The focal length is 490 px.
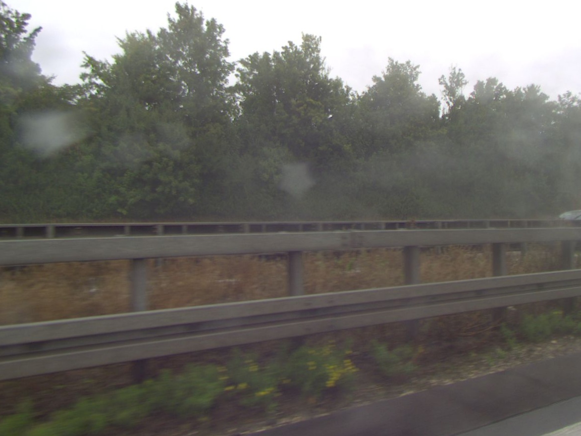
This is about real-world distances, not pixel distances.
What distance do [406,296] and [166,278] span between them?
8.57ft

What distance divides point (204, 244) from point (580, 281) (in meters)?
4.73

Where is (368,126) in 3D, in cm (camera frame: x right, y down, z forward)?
(605, -679, 3710)

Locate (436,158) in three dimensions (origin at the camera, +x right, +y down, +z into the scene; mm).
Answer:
(12125, -4752, 39885)

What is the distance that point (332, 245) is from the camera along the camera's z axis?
431cm

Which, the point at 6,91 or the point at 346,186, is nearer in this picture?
the point at 6,91

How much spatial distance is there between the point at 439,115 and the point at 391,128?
7495 millimetres

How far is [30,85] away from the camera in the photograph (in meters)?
29.2

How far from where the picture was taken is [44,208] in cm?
2548

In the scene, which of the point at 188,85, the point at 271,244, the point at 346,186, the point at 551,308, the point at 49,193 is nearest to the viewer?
the point at 271,244

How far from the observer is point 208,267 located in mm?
5434

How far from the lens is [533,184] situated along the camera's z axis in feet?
146

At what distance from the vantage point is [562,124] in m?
53.1

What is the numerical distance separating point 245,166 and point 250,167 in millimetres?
1185

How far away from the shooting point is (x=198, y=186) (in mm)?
29832

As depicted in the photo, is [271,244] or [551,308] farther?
[551,308]

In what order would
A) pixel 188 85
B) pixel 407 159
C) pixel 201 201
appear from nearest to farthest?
pixel 201 201
pixel 188 85
pixel 407 159

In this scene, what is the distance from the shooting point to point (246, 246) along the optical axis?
3906 mm

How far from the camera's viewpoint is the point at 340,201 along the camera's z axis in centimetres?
3484

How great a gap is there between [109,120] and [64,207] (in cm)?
542

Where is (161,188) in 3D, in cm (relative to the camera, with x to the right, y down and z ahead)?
(-722, -161, 2741)

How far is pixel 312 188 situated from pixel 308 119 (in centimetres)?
488

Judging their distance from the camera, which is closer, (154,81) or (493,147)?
(154,81)
